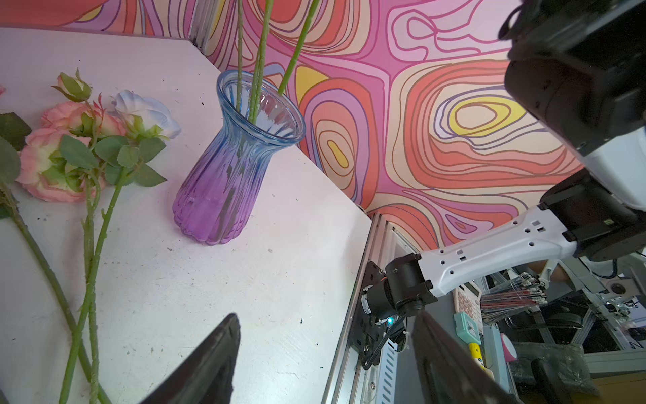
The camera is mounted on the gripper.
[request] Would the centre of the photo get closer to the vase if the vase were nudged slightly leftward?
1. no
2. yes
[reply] 1
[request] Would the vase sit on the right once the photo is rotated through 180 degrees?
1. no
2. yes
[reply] 2
